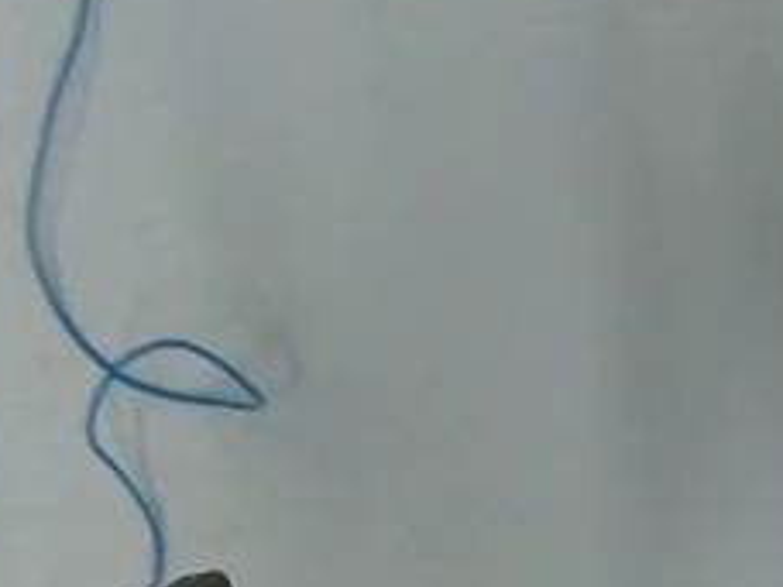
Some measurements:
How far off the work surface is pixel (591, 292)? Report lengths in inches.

0.0 in

